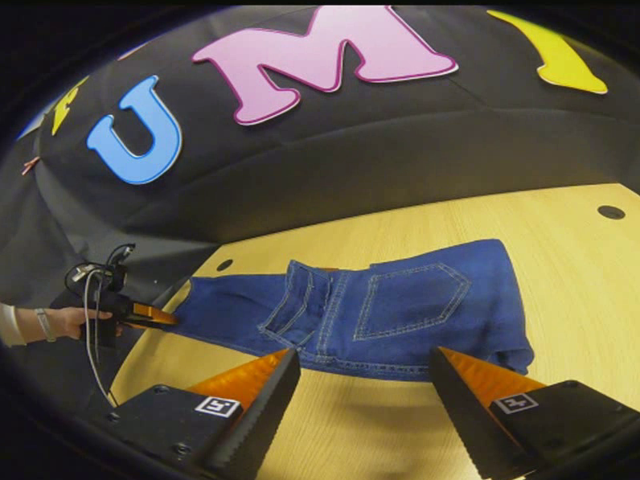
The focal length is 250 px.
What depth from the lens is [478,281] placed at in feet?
0.750

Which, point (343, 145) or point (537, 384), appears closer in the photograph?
point (537, 384)

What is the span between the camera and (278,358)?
13.1 centimetres

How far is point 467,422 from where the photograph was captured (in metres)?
0.057

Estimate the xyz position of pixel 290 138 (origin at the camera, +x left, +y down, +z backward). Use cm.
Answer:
(6.4, -22.2, -42.6)

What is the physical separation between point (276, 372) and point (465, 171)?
498 mm

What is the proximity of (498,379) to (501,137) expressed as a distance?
0.472 metres

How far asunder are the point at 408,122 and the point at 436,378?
0.428m

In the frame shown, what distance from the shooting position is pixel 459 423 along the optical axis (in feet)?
0.210

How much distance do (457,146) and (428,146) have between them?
0.056 meters

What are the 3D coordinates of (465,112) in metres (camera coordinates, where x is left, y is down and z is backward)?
(-0.237, -0.271, -0.309)

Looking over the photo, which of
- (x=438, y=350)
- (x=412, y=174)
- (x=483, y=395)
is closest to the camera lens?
(x=483, y=395)

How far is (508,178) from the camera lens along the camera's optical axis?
0.385m

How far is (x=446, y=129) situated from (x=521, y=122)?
0.171 metres

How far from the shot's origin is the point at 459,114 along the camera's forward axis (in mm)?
317

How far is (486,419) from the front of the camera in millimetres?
45

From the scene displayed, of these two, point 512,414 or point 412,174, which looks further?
point 412,174

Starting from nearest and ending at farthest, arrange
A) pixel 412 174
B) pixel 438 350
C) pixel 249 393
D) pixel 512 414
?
1. pixel 512 414
2. pixel 249 393
3. pixel 438 350
4. pixel 412 174

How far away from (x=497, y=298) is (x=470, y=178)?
33.5 centimetres

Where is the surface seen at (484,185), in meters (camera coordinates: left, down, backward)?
(-0.340, -0.146, -0.419)

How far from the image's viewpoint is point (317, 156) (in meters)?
0.453

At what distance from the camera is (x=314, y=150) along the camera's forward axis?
0.443 meters
